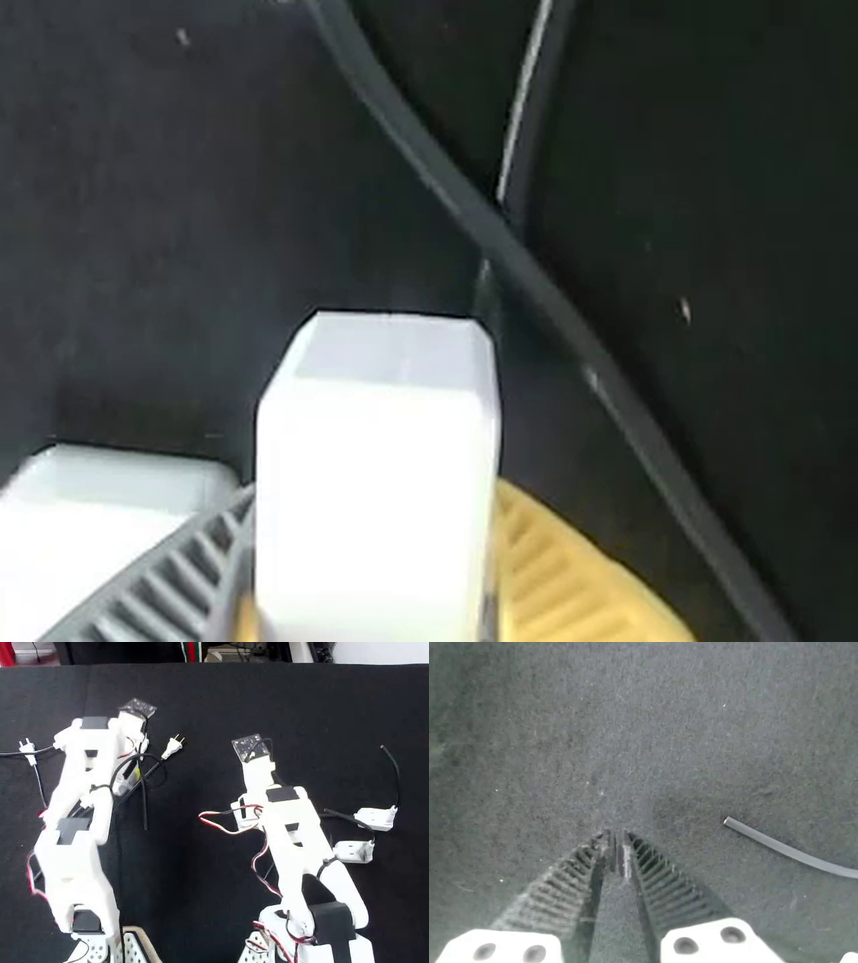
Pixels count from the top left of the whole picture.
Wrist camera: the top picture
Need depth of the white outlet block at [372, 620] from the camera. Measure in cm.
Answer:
Approximately 10.6 cm
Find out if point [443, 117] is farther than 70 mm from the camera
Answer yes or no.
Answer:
Yes
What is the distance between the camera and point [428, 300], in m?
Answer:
Approximately 0.148 m
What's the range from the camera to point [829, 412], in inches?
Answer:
Approximately 6.1 in
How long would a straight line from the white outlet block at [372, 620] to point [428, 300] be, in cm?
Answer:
Approximately 5.4 cm
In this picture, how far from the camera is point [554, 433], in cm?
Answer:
Approximately 15.6 cm
